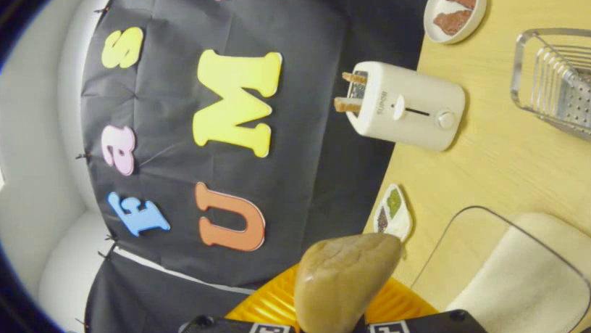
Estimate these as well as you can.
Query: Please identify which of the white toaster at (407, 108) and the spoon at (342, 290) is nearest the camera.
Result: spoon
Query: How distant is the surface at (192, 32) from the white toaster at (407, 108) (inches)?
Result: 29.6
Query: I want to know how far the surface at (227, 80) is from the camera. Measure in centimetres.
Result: 69.1
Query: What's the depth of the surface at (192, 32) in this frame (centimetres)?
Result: 62.3
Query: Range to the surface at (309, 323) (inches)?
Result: 2.6
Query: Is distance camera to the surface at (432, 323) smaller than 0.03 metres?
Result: no
